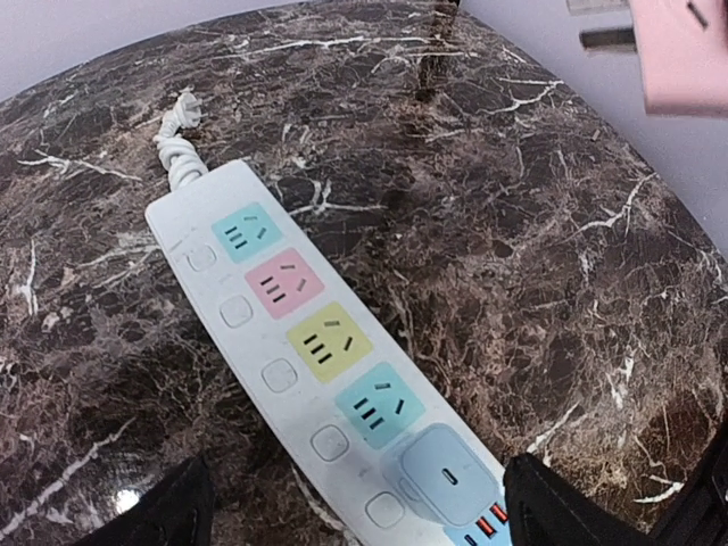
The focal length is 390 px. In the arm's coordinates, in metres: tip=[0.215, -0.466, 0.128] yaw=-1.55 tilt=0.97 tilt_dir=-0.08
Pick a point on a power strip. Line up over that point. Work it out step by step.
Power strip: pixel (314, 372)
Going straight down, the gripper lands at: (339, 483)
Offset right in the image ≈ -0.012 m
Offset up in the image ≈ 0.055 m
Image right, in the arm's axes = (cos(yaw), sin(yaw)) = (cos(-1.55), sin(-1.55)) = (0.021, -1.000)
Image up, in the arm's axes = (-sin(yaw), cos(yaw)) = (1.000, 0.021)
Move = offset right × image right + offset up × image up = -0.012 × (0.021, -1.000) + 0.055 × (1.000, 0.021) = (0.055, 0.013) m
Goal = tip + move = (0.215, -0.466) + (0.055, 0.013) = (0.270, -0.453) m
Distance to move = √(0.055² + 0.013²) = 0.057 m
Lined up before the move (within 0.02 m)? 0.057 ≥ 0.02, so no
